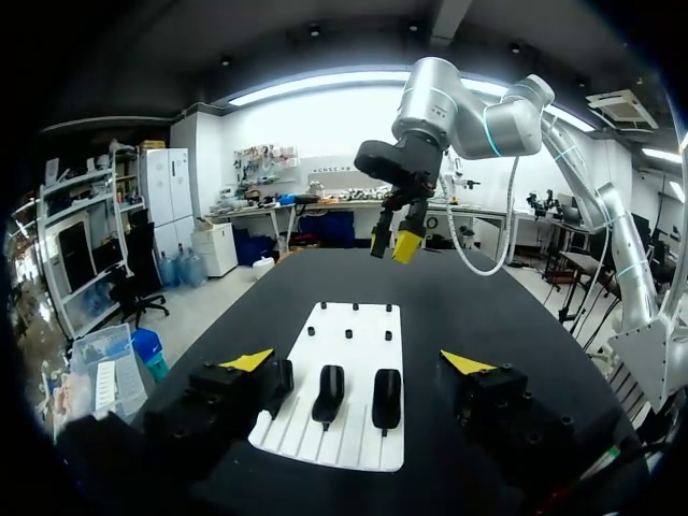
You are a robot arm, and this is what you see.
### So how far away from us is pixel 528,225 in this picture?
Approximately 2.80 m.

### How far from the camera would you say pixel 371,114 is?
Approximately 2.61 m.

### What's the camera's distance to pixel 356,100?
Approximately 2.56 m.

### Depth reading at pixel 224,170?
Approximately 3.09 m.

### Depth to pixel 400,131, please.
Approximately 0.29 m.

